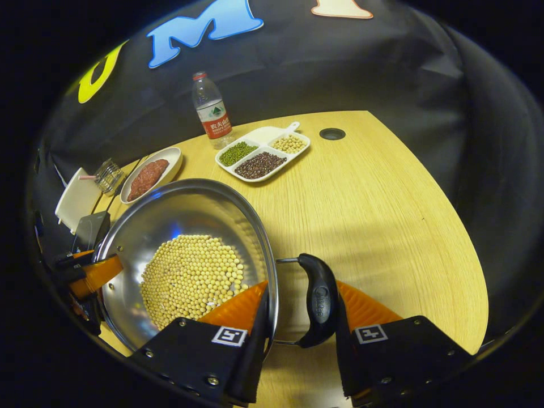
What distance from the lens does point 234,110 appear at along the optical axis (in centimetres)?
45.6

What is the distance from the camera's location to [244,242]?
0.195 metres

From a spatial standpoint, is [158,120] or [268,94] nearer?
[268,94]

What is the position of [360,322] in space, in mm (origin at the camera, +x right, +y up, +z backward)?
(44, -71, -68)

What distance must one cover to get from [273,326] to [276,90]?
53.4cm

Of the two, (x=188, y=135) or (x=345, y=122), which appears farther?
(x=188, y=135)

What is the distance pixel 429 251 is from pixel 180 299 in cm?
31.4

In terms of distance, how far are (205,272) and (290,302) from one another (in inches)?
4.27

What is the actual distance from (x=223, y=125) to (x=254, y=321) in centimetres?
41.1

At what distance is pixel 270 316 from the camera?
0.321 feet

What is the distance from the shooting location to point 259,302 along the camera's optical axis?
0.105 m

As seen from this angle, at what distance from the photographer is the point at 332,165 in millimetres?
282

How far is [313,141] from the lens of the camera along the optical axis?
1.118ft

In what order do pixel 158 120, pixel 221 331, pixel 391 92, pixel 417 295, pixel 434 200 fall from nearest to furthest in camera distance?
pixel 221 331, pixel 417 295, pixel 434 200, pixel 391 92, pixel 158 120

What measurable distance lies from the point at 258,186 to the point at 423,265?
26.5 cm

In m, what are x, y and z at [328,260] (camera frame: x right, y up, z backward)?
(0.061, -0.071, -0.184)

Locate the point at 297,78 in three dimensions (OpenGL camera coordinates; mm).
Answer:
(52, 373, -366)

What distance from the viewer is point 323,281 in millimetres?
109

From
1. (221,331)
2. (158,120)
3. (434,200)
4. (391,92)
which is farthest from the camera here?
(158,120)

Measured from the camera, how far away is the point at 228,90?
40.6cm

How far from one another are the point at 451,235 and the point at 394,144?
23.2 cm

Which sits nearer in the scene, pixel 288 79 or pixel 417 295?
pixel 417 295

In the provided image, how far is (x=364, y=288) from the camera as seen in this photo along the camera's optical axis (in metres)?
0.151
